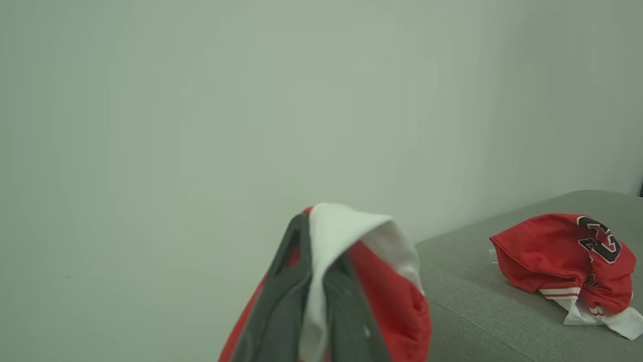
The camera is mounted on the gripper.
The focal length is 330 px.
Quick one: depth of the point at (227, 318)? Roughly is fine. Use a full sentence.
From the lens, the point at (227, 318) is about 23 in away.

How much distance separates the camera from the point at (447, 123)? Roughly is fine. Use a full sentence.
The range from the camera to the point at (447, 123) is 30 in.

How far is the point at (229, 292) to the point at (62, 280)? Roughly is fine. Use a full sentence.
The actual distance between the point at (229, 292) and the point at (62, 280) is close to 10 in.

Let me know the depth of the point at (62, 280). Roughly is fine. Use a full sentence.
From where the picture was taken, the point at (62, 280) is about 17 in away.

